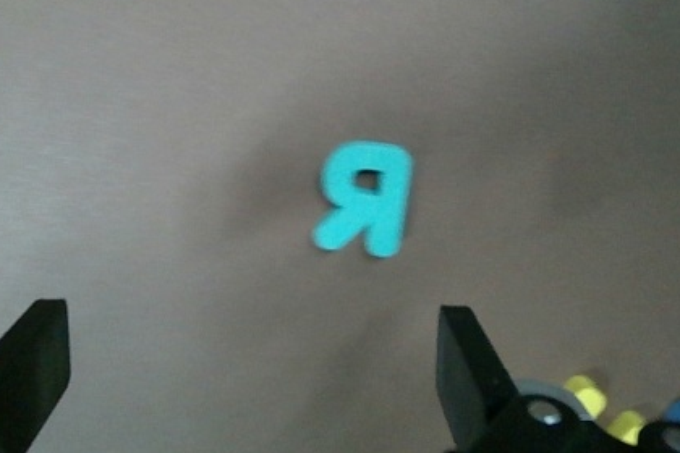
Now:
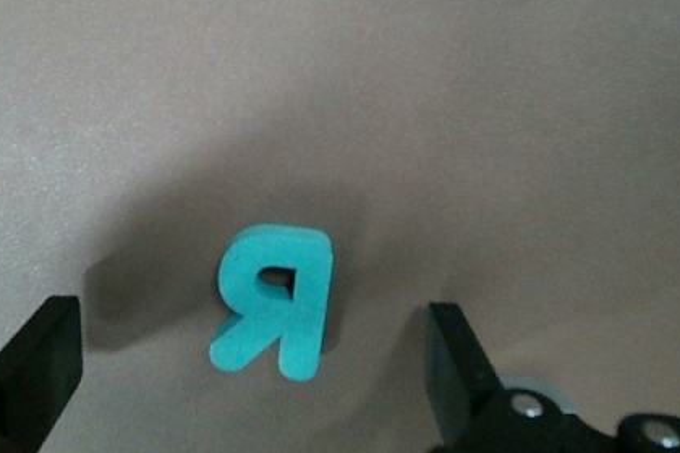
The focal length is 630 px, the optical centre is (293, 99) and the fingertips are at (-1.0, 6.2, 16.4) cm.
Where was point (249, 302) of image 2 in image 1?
[345, 196]
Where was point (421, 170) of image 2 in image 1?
[477, 100]
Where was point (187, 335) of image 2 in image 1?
[295, 221]
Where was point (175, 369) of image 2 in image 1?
[286, 248]
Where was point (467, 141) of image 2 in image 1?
[511, 77]
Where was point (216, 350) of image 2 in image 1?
[317, 233]
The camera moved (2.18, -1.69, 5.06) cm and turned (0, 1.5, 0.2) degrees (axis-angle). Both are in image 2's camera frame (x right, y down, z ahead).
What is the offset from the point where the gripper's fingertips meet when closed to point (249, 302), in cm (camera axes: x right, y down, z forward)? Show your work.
In image 1: (345, 196)
Lens distortion: small
With the camera's turn undone = (345, 196) rotated by (0, -1.5, -0.2) degrees = (329, 196)
Disparity in y = 196 - 302 = -106 px
Pixels from centre = 196 - 99 = 97 px
Depth = (focal length * move down - pixels from centre * move ahead) / disparity = (630 * (-1.69) - 97 * 5.06) / (-106) = (-1064.7 - 490.82) / (-106) = -1555.52 / (-106) = 14.7 cm
Right of the camera = (x - centre x) * depth / focal length = (249 - 293) * 14.7 / 630 = -1.0 cm
Down from the camera = (y - centre y) * depth / focal length = (302 - 99) * 14.7 / 630 = 4.7 cm
Offset = (right, down, depth) - fingertips = (-1.0, 4.7, 14.7) - (-1.0, 6.2, 16.4) = (0.0, -1.5, -1.7) cm
Between the fingers? maybe
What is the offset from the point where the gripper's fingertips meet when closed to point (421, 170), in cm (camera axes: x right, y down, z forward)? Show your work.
In image 1: (477, 100)
Lens distortion: small
With the camera's turn undone = (477, 100) rotated by (0, -1.5, -0.2) degrees = (459, 99)
Disparity in y = 99 - 170 = -71 px
Pixels from centre = 99 - 99 = 0 px
Depth = (focal length * move down - pixels from centre * move ahead) / disparity = (630 * (-1.69) - 0 * 5.06) / (-71) = (-1064.7 - 0) / (-71) = -1064.7 / (-71) = 15.0 cm
Right of the camera = (x - centre x) * depth / focal length = (421 - 293) * 15.0 / 630 = 3.0 cm
Down from the camera = (y - centre y) * depth / focal length = (170 - 99) * 15.0 / 630 = 1.7 cm
Offset = (right, down, depth) - fingertips = (3.0, 1.7, 15.0) - (-1.0, 6.2, 16.4) = (4.0, -4.5, -1.4) cm
Between the fingers? no
